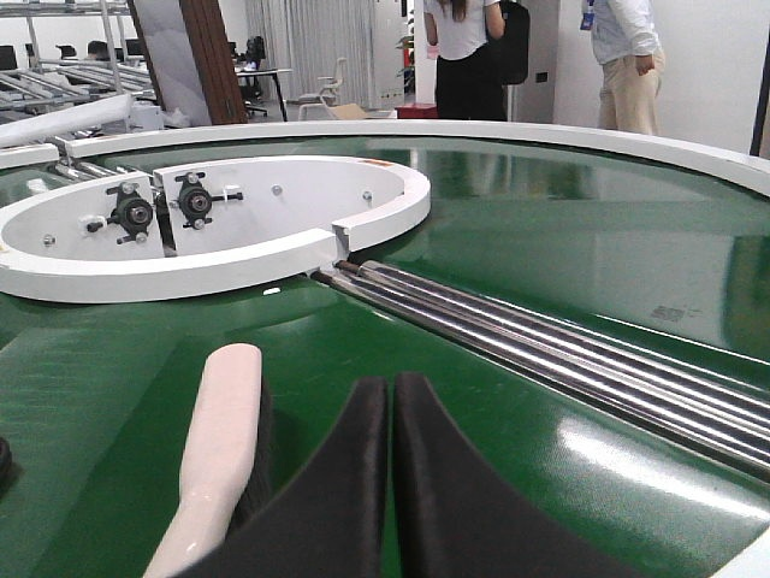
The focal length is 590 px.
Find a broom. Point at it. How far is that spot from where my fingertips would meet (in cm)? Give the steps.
Where the fingertips would meet: at (384, 417), depth ≈ 12.0 cm
Broom: at (223, 434), depth ≈ 31.5 cm
Ahead = object depth − fingertip depth = 31.5 − 12.0 = 19.5 cm
Right of the fingertips ≈ -8.5 cm
Down from the fingertips ≈ 5.7 cm
Straight-line distance = √(ahead² + right² + down²) = √(19.5² + (-8.5)² + 5.7²) = 22.0 cm
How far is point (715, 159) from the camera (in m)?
1.006
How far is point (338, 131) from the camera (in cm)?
166.4
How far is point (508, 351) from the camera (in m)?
0.498
